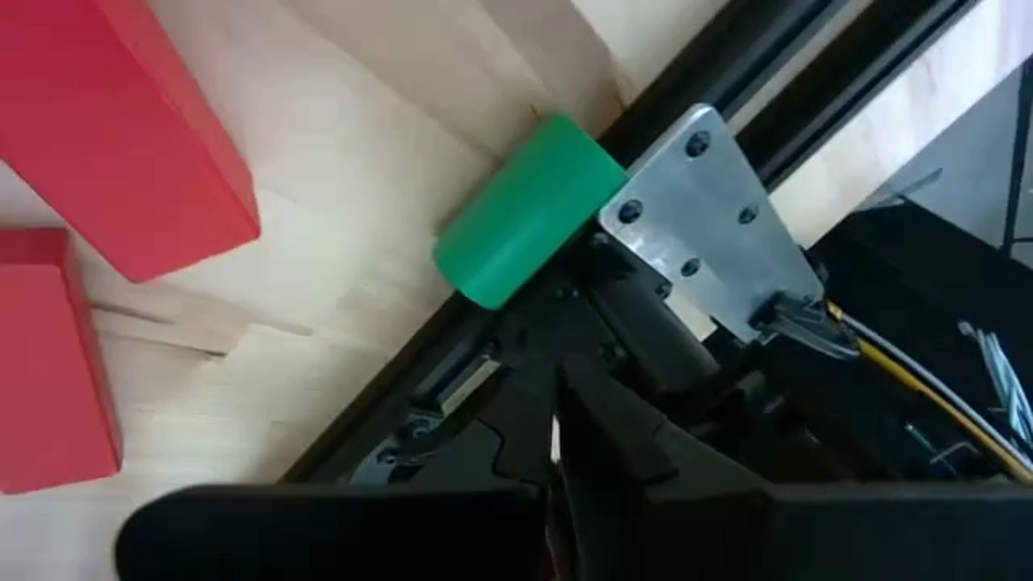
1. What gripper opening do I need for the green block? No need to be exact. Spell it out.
Three centimetres
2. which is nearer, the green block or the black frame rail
The green block
